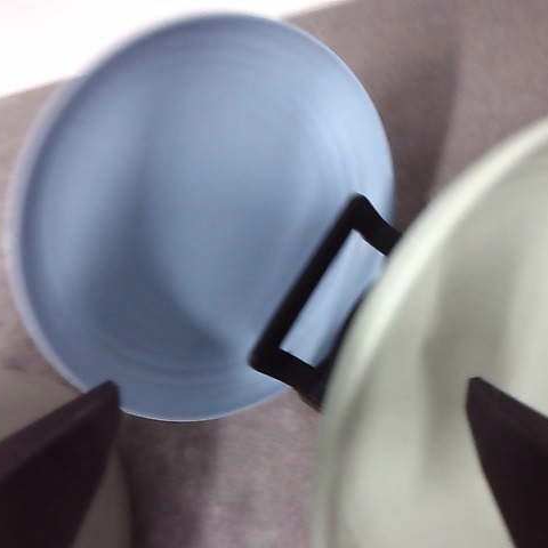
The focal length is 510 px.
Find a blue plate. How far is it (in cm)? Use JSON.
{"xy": [202, 218], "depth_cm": 26.8}
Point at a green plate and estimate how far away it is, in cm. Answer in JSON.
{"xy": [500, 320], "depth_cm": 17.1}
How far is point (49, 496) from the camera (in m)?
0.09
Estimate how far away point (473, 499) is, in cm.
17.5
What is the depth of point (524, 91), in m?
0.33
